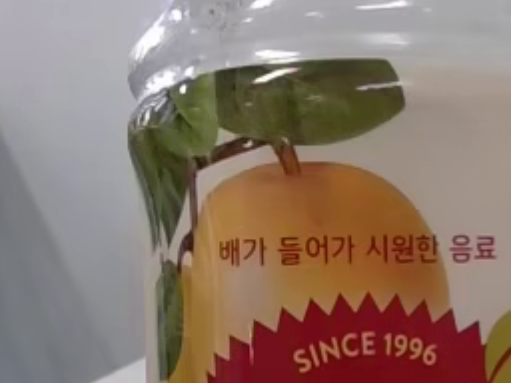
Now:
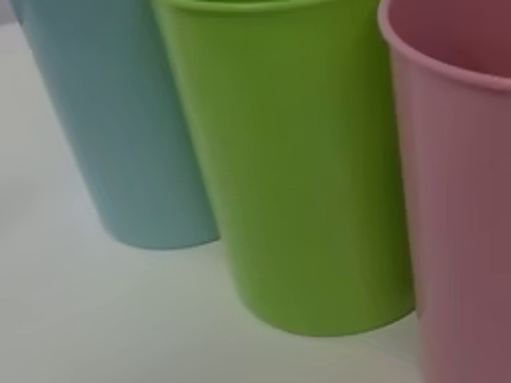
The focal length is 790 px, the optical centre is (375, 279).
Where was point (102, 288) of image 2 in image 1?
out of view
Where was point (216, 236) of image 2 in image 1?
out of view
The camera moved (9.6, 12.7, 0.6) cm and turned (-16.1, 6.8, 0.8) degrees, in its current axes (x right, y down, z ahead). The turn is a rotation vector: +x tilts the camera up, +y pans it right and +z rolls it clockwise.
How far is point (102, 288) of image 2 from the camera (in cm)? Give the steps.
Same point in image 1: out of view, so can't triangulate
Depth by eye ≈ 57.1 cm
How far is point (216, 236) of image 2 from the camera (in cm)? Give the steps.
Same point in image 1: out of view, so can't triangulate
Depth by eye ≈ 60.0 cm
